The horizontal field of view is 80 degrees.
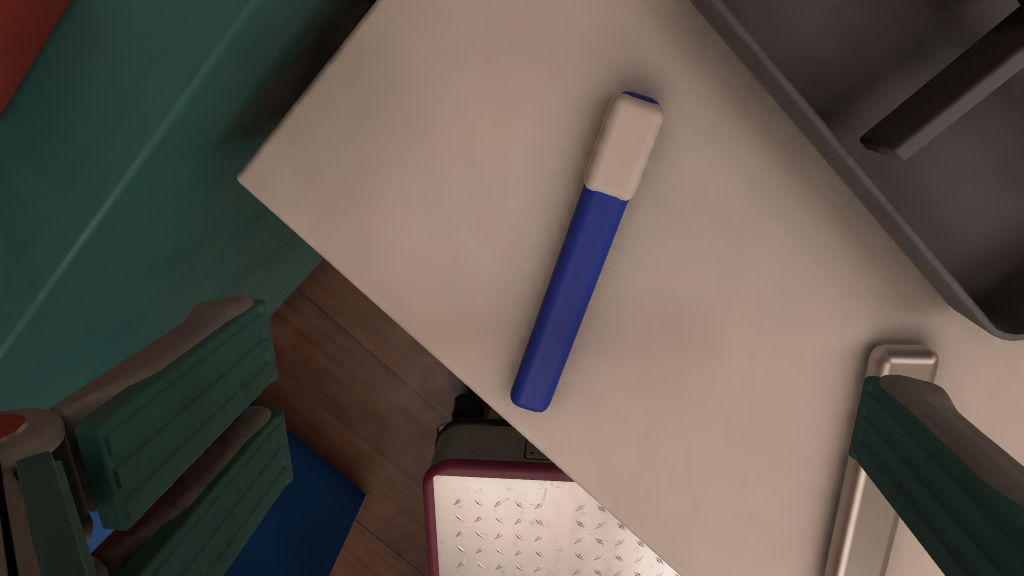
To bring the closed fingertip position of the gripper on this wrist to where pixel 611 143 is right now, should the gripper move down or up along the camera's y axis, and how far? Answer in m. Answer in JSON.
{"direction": "up", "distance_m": 0.061}

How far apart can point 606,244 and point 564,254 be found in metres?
0.012

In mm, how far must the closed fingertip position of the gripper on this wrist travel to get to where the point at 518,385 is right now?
57

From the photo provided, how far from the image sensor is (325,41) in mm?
186

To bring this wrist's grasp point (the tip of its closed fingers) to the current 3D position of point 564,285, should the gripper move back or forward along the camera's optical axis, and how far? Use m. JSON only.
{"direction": "forward", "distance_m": 0.043}

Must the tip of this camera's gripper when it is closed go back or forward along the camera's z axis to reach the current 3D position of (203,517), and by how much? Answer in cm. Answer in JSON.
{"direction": "back", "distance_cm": 2.4}

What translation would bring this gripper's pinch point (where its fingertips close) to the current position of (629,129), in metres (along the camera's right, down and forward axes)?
(0.020, -0.064, 0.025)

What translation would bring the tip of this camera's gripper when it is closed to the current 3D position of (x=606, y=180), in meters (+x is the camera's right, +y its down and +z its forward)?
(0.015, -0.052, 0.030)

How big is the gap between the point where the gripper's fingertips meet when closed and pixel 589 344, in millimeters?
59

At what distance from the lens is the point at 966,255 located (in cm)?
16.6

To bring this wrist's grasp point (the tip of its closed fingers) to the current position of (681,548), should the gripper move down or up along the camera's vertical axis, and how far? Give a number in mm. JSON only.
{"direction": "down", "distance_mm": 66}

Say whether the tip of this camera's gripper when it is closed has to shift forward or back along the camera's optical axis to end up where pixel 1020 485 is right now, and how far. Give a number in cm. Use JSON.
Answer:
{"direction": "back", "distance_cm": 4.1}

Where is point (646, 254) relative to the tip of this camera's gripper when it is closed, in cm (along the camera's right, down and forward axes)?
(2.9, -3.4, 4.6)

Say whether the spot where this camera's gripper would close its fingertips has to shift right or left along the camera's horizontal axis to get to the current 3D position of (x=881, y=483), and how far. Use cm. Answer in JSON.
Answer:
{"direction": "right", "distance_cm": 5.9}

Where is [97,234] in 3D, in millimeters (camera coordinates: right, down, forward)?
(-107, -14, 159)

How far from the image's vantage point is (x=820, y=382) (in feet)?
0.609

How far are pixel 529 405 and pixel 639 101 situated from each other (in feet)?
0.305

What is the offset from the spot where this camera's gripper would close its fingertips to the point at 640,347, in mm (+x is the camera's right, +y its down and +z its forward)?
(29, -6, 56)

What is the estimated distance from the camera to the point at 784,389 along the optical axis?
0.615 ft
